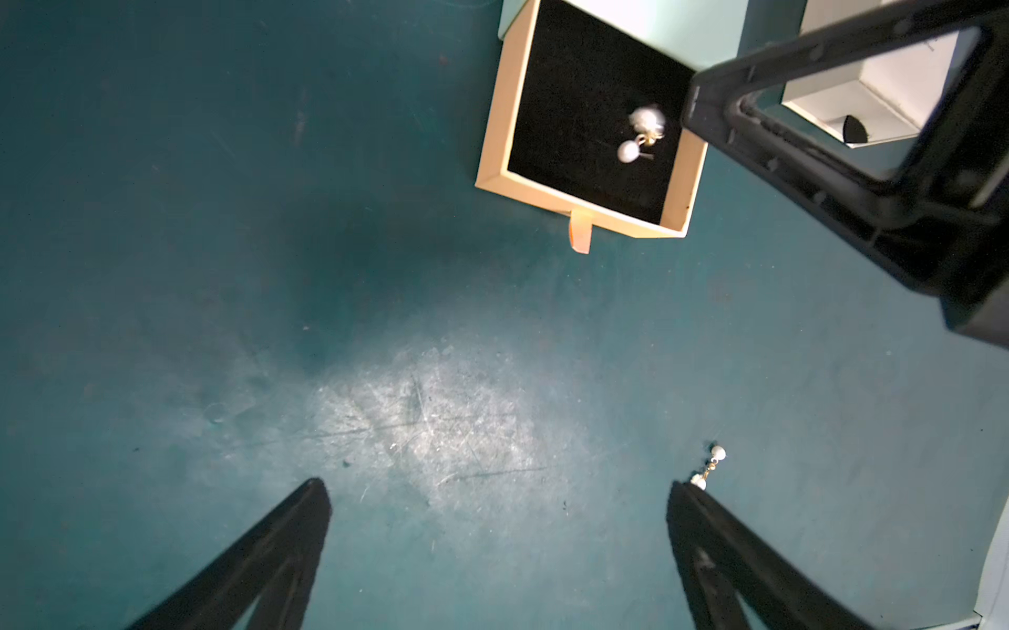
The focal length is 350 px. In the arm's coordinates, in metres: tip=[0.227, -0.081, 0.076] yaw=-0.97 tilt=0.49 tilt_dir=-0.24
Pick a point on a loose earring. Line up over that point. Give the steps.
Loose earring: at (714, 460)
Where the gripper would land: (445, 404)
Gap right in the image ≈ 0.175 m
Gap up in the image ≈ -0.063 m
Image right, in the arm's axes = (cos(yaw), sin(yaw)) = (cos(-0.97), sin(-0.97)) = (0.565, -0.825)
Image up, in the arm's axes = (-sin(yaw), cos(yaw)) = (0.825, 0.565)
Move = gap right × image right + gap up × image up = 0.175 × (0.565, -0.825) + (-0.063) × (0.825, 0.565) = (0.047, -0.180) m
New position = tip + move = (0.227, -0.081) + (0.047, -0.180) = (0.274, -0.261) m
Length of the move = √(0.047² + (-0.180)²) = 0.186 m
Lined up before moving (within 0.02 m)? 0.186 ≥ 0.02, so no
